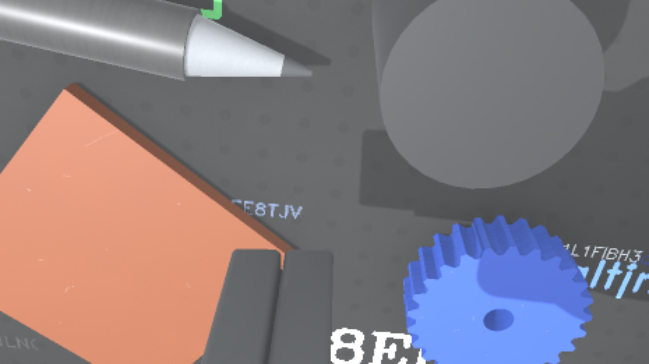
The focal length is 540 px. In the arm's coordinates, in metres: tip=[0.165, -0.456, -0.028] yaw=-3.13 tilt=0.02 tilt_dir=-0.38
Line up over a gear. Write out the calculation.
Gear: pixel (488, 282)
Spot straight below the gripper: (307, 164)
Error right in the image ≈ 0.055 m
Error up in the image ≈ -0.030 m
Image right, in the arm's axes = (cos(yaw), sin(yaw)) = (cos(-3.13), sin(-3.13)) = (-1.000, -0.012)
Image up, in the arm's axes = (-sin(yaw), cos(yaw)) = (0.012, -1.000)
Move = error right × image right + error up × image up = 0.055 × (-1.000, -0.012) + (-0.030) × (0.012, -1.000) = (-0.055, 0.029) m
New position = tip + move = (0.165, -0.456) + (-0.055, 0.029) = (0.110, -0.427) m
Length of the move = √((-0.055)² + 0.029²) = 0.062 m
Lined up already (within 0.02 m)? 0.062 ≥ 0.02, so no
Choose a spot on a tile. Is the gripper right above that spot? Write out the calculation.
Tile: pixel (104, 244)
Spot straight below the gripper: (307, 164)
Error right in the image ≈ -0.063 m
Error up in the image ≈ -0.028 m
Image right, in the arm's axes = (cos(yaw), sin(yaw)) = (cos(-3.13), sin(-3.13)) = (-1.000, -0.012)
Image up, in the arm's axes = (-sin(yaw), cos(yaw)) = (0.012, -1.000)
Move = error right × image right + error up × image up = -0.063 × (-1.000, -0.012) + (-0.028) × (0.012, -1.000) = (0.063, 0.029) m
New position = tip + move = (0.165, -0.456) + (0.063, 0.029) = (0.228, -0.427) m
Length of the move = √(0.063² + 0.029²) = 0.069 m
Lined up (within 0.02 m)? 0.069 ≥ 0.02, so no
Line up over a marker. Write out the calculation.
Marker: pixel (73, 17)
Spot straight below the gripper: (307, 164)
Error right in the image ≈ -0.051 m
Error up in the image ≈ 0.046 m
Image right, in the arm's axes = (cos(yaw), sin(yaw)) = (cos(-3.13), sin(-3.13)) = (-1.000, -0.012)
Image up, in the arm's axes = (-sin(yaw), cos(yaw)) = (0.012, -1.000)
Move = error right × image right + error up × image up = -0.051 × (-1.000, -0.012) + 0.046 × (0.012, -1.000) = (0.052, -0.045) m
New position = tip + move = (0.165, -0.456) + (0.052, -0.045) = (0.217, -0.501) m
Length of the move = √(0.052² + (-0.045)²) = 0.069 m
Lined up already (within 0.02 m)? 0.069 ≥ 0.02, so no
